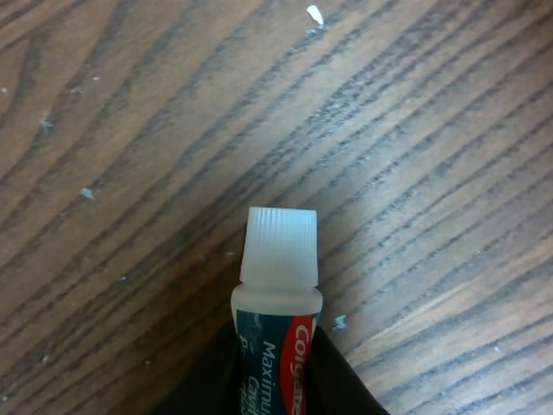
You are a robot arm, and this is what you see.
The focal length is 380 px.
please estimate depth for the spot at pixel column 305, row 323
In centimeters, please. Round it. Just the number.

8

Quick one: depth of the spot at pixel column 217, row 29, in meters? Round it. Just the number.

0.10

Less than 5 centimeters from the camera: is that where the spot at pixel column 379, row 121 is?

No

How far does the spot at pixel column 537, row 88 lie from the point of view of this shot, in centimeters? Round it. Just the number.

10

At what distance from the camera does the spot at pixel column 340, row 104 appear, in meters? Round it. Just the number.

0.10

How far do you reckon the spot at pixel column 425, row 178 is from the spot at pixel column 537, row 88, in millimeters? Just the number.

38

